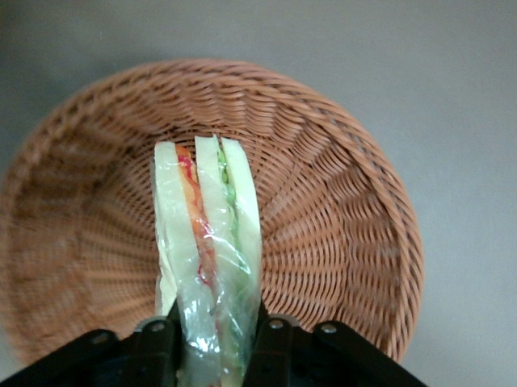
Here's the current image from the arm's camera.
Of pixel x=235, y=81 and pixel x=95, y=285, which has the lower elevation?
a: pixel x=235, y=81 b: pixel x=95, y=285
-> b
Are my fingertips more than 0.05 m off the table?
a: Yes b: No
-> a
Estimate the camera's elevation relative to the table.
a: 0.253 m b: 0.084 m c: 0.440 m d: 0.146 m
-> a
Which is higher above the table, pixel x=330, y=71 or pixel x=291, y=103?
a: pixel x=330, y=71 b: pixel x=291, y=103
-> b
